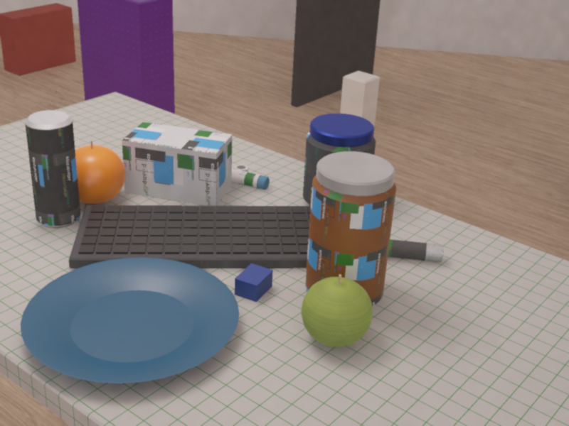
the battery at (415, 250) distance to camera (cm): 92.1
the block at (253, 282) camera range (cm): 83.6
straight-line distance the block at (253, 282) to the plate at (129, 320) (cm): 13.3
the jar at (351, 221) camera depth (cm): 77.5
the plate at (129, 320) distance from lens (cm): 79.6
